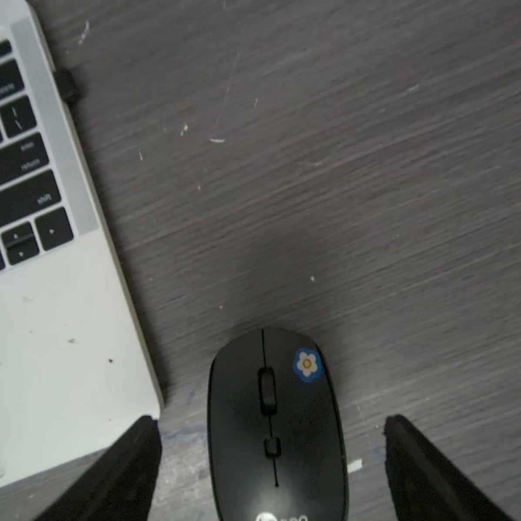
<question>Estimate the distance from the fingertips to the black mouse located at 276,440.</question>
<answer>The black mouse located at 276,440 is 0.5 in away.</answer>
